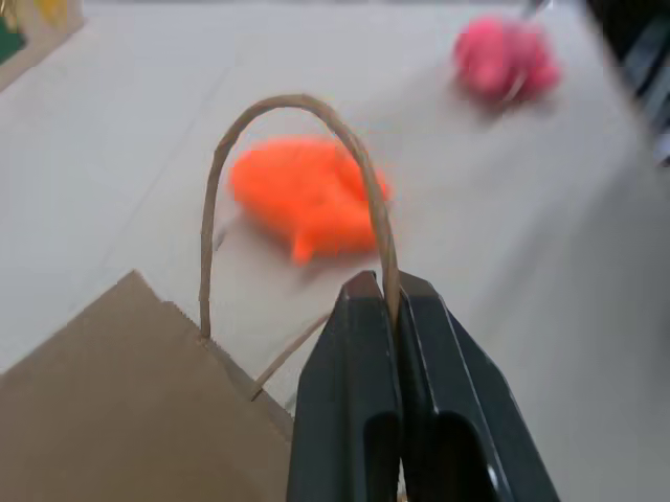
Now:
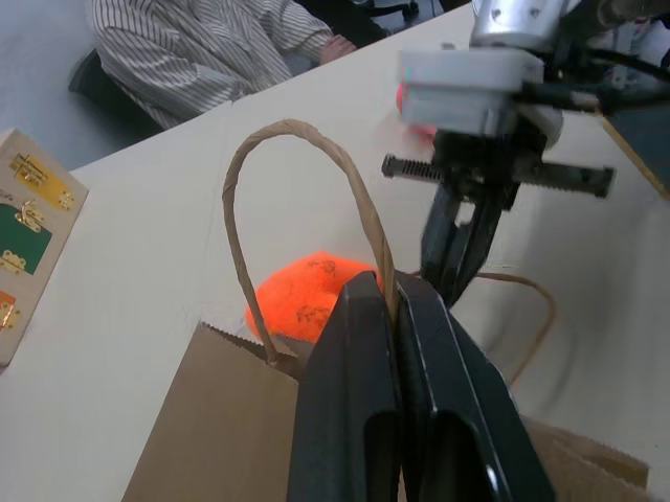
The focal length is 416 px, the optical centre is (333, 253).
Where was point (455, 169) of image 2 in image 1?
moved
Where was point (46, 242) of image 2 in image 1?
[18, 47]
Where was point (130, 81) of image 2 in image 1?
out of view
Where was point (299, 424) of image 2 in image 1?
on the gripper
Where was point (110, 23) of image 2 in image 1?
out of view
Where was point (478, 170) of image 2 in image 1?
moved
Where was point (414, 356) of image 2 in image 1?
on the gripper
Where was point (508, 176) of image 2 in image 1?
moved
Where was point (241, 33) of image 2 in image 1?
out of view
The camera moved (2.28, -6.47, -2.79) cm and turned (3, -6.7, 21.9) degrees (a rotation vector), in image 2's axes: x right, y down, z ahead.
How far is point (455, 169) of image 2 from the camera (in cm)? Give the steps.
Same point in image 1: it moved, so can't triangulate
Estimated depth ≈ 20.4 cm
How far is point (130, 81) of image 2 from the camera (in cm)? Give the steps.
Same point in image 1: out of view, so can't triangulate
Estimated depth ≈ 88.5 cm
